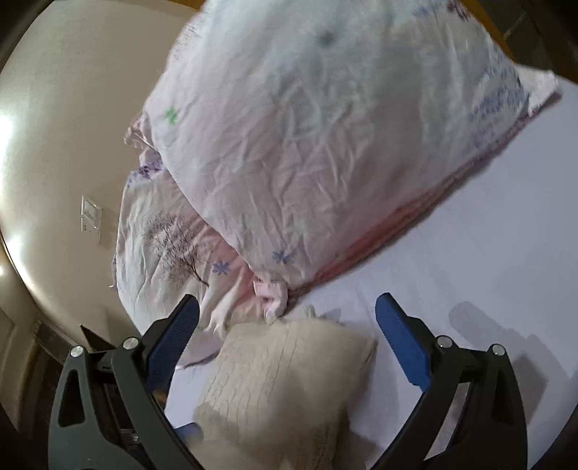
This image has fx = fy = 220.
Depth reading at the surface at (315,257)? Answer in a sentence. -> The z-distance from the camera to the surface at (315,257) is 22.9 centimetres.
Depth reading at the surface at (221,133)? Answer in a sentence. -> The z-distance from the camera to the surface at (221,133) is 17.4 centimetres.
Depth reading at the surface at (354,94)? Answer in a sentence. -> The z-distance from the camera to the surface at (354,94) is 12.7 centimetres.
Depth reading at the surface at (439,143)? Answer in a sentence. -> The z-distance from the camera to the surface at (439,143) is 13.6 centimetres.
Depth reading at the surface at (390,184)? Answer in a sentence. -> The z-distance from the camera to the surface at (390,184) is 16.7 centimetres.
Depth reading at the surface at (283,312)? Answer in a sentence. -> The z-distance from the camera to the surface at (283,312) is 29.5 centimetres.
